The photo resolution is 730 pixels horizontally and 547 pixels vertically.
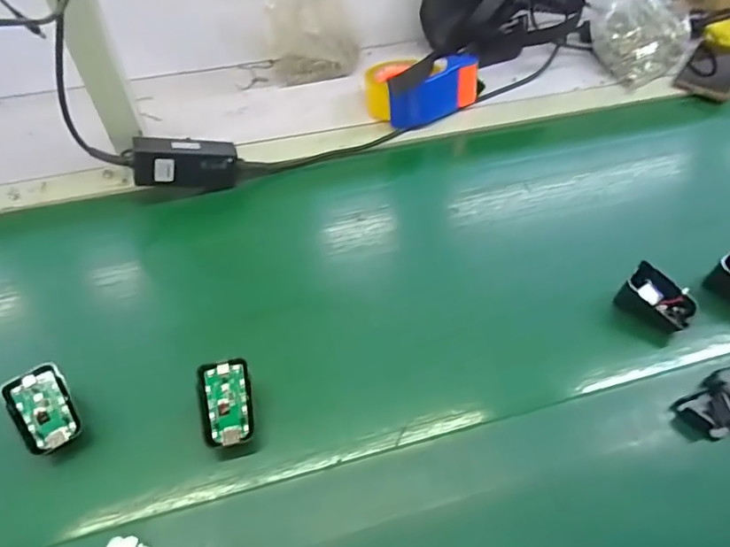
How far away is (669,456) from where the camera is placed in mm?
408

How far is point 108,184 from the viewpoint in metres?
0.63

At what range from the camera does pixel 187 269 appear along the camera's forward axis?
2.359 feet

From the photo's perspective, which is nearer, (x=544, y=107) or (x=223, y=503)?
(x=223, y=503)

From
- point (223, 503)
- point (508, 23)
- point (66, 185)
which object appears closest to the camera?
point (223, 503)

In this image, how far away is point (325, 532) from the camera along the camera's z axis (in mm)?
364

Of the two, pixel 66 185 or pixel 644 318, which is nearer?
pixel 644 318

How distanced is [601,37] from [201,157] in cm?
66.9

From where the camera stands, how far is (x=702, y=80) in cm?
90.0

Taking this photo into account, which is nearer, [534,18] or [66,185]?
[66,185]

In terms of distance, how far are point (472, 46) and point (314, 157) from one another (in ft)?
1.24

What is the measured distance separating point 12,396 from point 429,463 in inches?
13.45

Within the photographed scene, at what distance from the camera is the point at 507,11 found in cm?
89.8

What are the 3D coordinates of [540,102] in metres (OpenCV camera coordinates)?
(0.271, -0.264, 0.773)

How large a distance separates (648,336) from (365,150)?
0.42 metres

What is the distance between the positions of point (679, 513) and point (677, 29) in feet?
2.37

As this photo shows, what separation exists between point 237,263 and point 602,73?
0.66m

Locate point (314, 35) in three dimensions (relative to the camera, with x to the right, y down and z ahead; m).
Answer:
(-0.075, -0.356, 0.751)

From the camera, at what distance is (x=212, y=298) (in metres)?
0.74

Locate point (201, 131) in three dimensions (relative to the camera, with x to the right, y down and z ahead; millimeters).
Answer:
(-231, -201, 709)

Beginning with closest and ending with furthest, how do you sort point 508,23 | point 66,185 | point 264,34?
1. point 66,185
2. point 264,34
3. point 508,23

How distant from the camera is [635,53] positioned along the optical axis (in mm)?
765

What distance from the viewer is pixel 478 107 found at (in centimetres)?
75.5
